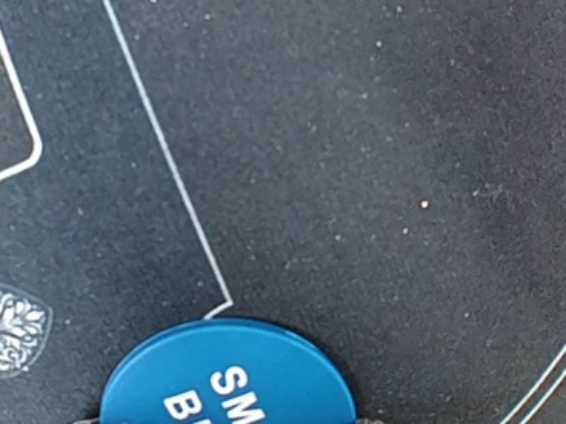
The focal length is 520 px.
Q1. Quick one: depth of the spot at (62, 281)? (Unit: cm)
A1. 8.6 cm.

Q2. the depth at the spot at (133, 171)? (Unit: cm)
A2. 8.4 cm.

Q3. what depth is the spot at (423, 134) at
(Unit: cm)
A3. 8.9 cm.

Q4. Depth estimate for the spot at (362, 180), please. (Unit: cm)
A4. 8.9 cm.

Q5. The spot at (403, 271) is less than 20 cm from camera, true?
A5. Yes.

Q6. what depth is the spot at (88, 337) at
(Unit: cm)
A6. 8.9 cm.

Q7. The spot at (65, 235) closer than 4 cm to the lens?
A7. No.

